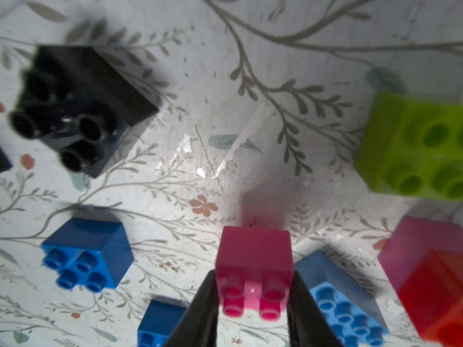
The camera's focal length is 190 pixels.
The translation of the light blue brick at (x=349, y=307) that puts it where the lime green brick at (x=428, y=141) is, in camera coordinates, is 0.2 centimeters right, 7.9 centimeters up and 4.7 centimeters back.
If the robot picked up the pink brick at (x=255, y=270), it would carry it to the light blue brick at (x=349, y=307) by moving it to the right in the frame.
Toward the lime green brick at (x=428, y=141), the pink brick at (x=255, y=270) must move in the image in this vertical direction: up.
